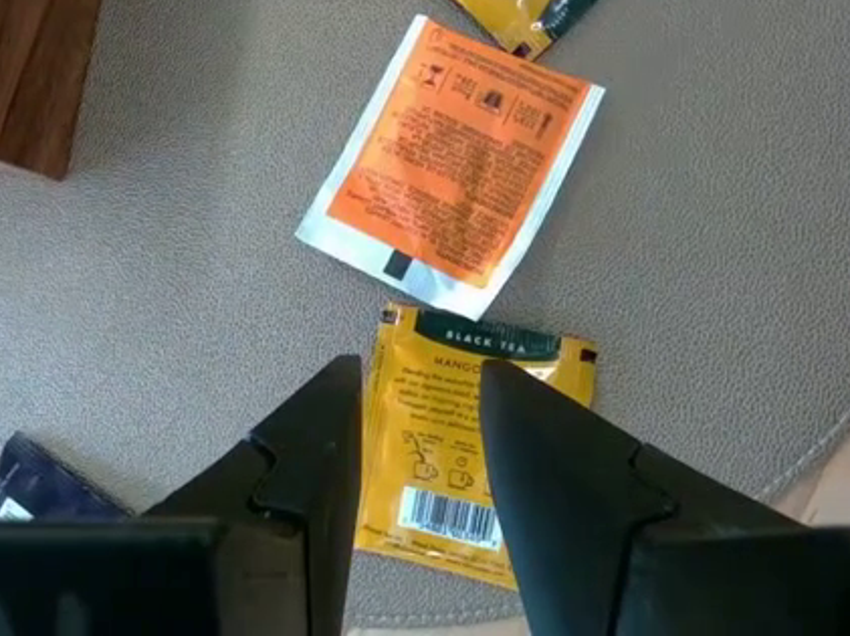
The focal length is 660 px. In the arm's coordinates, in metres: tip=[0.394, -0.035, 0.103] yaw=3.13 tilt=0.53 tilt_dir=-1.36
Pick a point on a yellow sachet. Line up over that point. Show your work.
Yellow sachet: pixel (453, 465)
Going straight down, the gripper lands at: (445, 391)
Gap right in the image ≈ 0.002 m
Gap up in the image ≈ -0.022 m
Image right, in the arm's axes = (cos(yaw), sin(yaw)) = (cos(3.13), sin(3.13)) = (-1.000, 0.012)
Image up, in the arm's axes = (-sin(yaw), cos(yaw)) = (-0.012, -1.000)
Move = gap right · image right + gap up · image up = 0.002 · (-1.000, 0.012) + (-0.022) · (-0.012, -1.000) = (-0.002, 0.022) m
Goal = tip + move = (0.394, -0.035) + (-0.002, 0.022) = (0.392, -0.013) m
Distance to move = √((-0.002)² + 0.022²) = 0.022 m
Lined up to begin with (within 0.02 m)? 0.022 ≥ 0.02, so no
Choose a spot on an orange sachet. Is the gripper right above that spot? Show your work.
Orange sachet: pixel (459, 160)
Going straight down, the gripper lands at: (445, 391)
Gap right in the image ≈ 0.006 m
Gap up in the image ≈ 0.072 m
Image right, in the arm's axes = (cos(yaw), sin(yaw)) = (cos(3.13), sin(3.13)) = (-1.000, 0.012)
Image up, in the arm's axes = (-sin(yaw), cos(yaw)) = (-0.012, -1.000)
Move = gap right · image right + gap up · image up = 0.006 · (-1.000, 0.012) + 0.072 · (-0.012, -1.000) = (-0.007, -0.072) m
Goal = tip + move = (0.394, -0.035) + (-0.007, -0.072) = (0.387, -0.107) m
Distance to move = √((-0.007)² + (-0.072)²) = 0.072 m
Lined up (within 0.02 m)? 0.072 ≥ 0.02, so no
